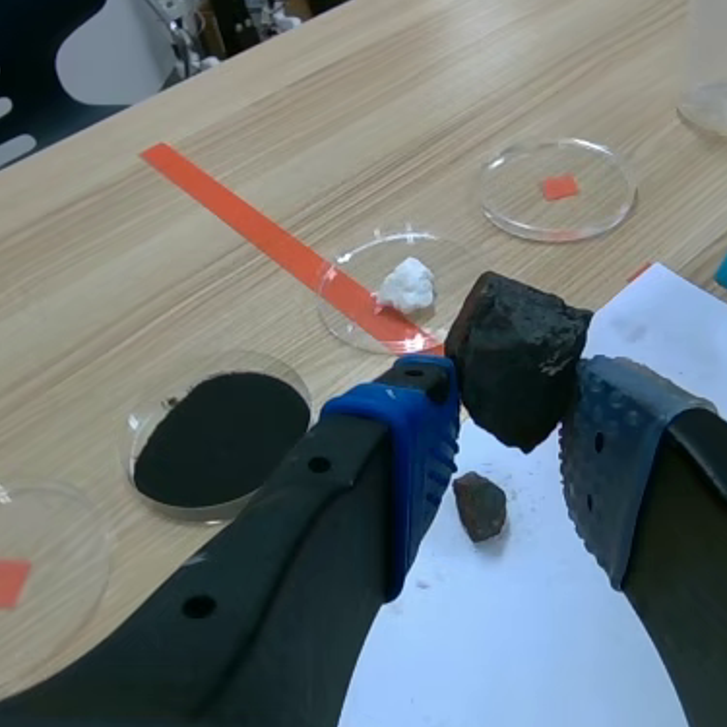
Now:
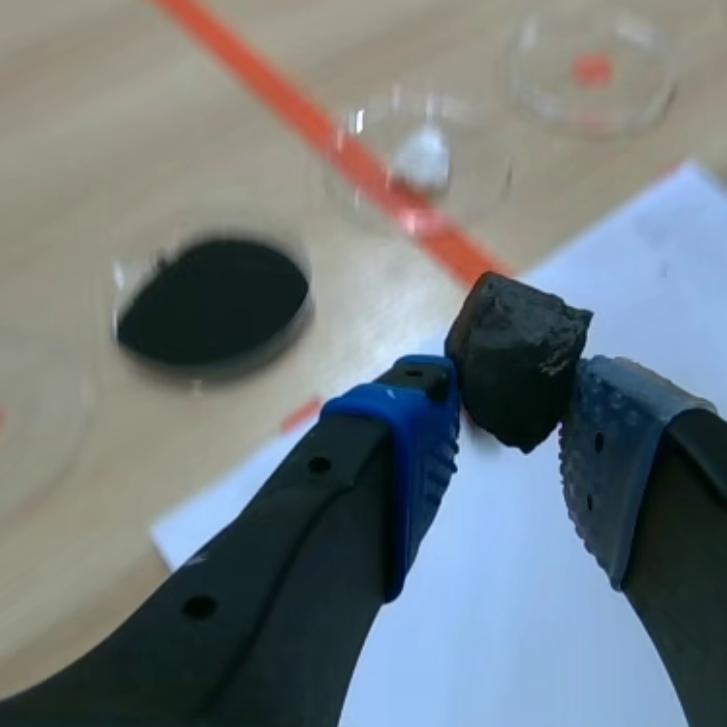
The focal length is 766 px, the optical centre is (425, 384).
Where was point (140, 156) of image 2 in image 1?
[149, 308]
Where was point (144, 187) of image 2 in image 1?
[153, 336]
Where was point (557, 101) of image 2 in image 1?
[528, 219]
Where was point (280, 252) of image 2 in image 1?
[283, 383]
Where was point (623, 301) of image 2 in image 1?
hidden
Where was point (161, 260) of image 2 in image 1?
[173, 405]
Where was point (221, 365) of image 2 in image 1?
[233, 497]
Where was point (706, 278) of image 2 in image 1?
[685, 367]
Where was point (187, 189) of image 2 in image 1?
[193, 334]
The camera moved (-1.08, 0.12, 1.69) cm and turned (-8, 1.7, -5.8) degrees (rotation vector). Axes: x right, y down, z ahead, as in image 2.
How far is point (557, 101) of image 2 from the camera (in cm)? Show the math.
Match in image 1: (528, 219)
Lens distortion: small
Corrected for the turn = (528, 219) rotated by (8, -1.7, 5.8) degrees = (531, 115)
Shift in x = 531 − 557 = -26 px
Pixels from centre = 531 − 425 = 106 px
Depth = (focal length × move right − pixels from centre × move ahead) ÷ shift = (766 × (-1.08) − 106 × 1.69) ÷ (-26) = (-827.28 − 179.14) ÷ (-26) = -1006.42 ÷ (-26) = 38.7 cm
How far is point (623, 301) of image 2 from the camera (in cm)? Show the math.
Match in image 1: hidden, so can't triangulate
Depth ≈ 32.2 cm
